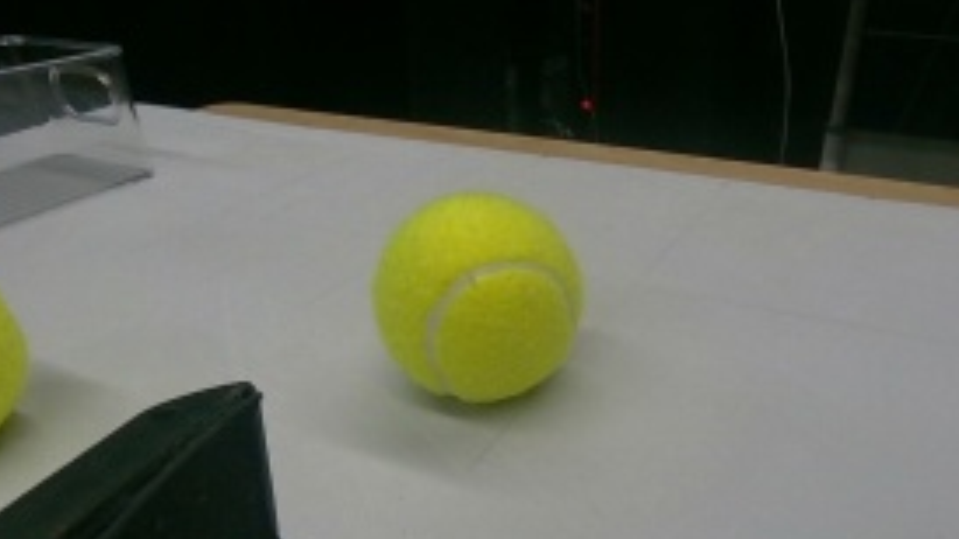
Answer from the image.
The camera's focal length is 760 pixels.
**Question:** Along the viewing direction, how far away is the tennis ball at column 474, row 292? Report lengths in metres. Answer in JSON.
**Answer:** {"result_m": 0.217}

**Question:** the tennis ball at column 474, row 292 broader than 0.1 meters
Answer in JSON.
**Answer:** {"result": false}

